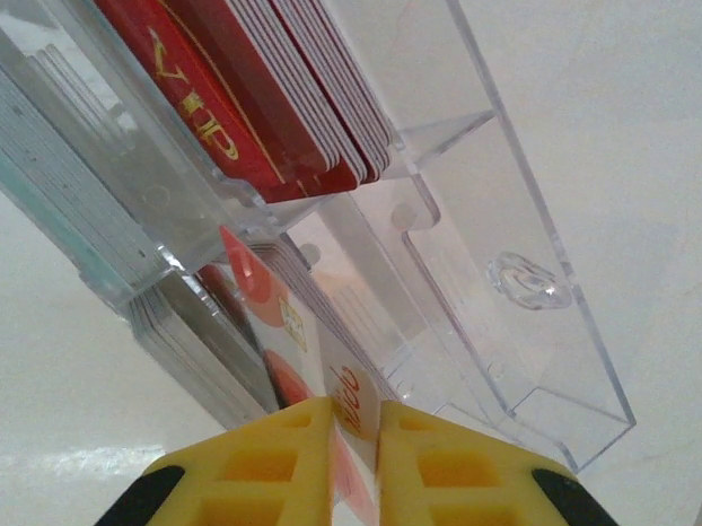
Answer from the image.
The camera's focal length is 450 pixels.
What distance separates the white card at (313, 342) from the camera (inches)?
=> 4 inches.
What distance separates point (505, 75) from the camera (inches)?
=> 8 inches.
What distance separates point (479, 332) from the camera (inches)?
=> 9 inches.
